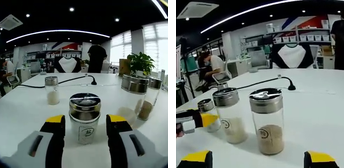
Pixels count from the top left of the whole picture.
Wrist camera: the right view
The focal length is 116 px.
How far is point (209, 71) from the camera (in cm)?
221.3
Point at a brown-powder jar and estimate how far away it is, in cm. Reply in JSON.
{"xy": [267, 121], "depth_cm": 17.8}
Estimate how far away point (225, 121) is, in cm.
23.0
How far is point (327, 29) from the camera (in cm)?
332.8
